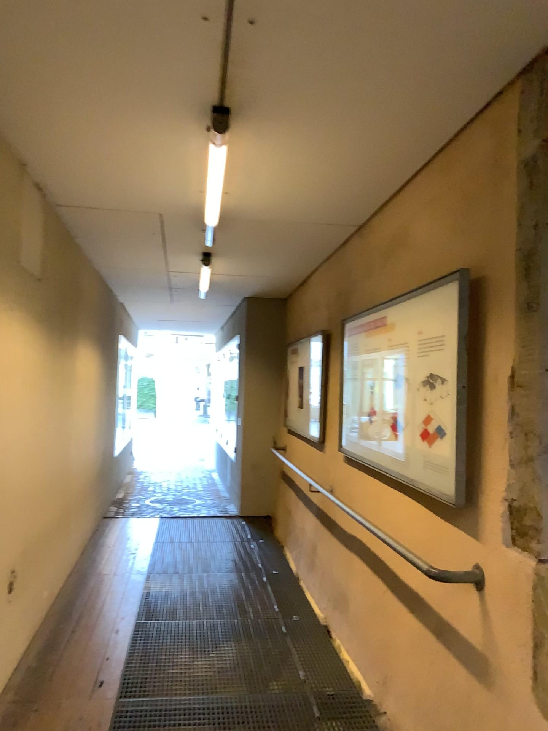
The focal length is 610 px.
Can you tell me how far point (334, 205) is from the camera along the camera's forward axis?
3508mm

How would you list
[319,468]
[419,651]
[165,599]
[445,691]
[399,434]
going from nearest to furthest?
[445,691]
[419,651]
[399,434]
[165,599]
[319,468]

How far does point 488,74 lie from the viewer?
2037 mm

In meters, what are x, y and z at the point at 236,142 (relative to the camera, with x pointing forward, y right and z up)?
(2.64, -0.17, 0.95)

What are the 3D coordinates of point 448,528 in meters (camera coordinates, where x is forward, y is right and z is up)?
(2.40, 0.68, -0.65)

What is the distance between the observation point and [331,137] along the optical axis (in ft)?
8.27

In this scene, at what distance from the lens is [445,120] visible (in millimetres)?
2373

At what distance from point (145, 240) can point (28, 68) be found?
7.28 feet

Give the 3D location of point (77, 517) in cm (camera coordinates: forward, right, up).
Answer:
(488, -158, -123)

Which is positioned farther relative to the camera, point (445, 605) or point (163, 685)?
point (163, 685)

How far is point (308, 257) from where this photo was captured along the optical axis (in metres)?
4.92

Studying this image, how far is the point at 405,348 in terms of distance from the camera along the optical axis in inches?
113

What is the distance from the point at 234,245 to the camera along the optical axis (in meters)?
4.52

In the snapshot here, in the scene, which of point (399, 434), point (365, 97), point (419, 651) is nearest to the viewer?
point (365, 97)

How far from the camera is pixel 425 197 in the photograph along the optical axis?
2.87 metres

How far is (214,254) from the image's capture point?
4.74 metres

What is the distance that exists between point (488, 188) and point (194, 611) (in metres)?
3.24

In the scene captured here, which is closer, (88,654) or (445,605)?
(445,605)

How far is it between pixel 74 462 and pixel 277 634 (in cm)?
203

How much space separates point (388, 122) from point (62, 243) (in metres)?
2.59

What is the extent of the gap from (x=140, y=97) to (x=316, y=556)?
134 inches

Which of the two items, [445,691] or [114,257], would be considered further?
[114,257]

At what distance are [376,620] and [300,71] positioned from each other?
2559mm
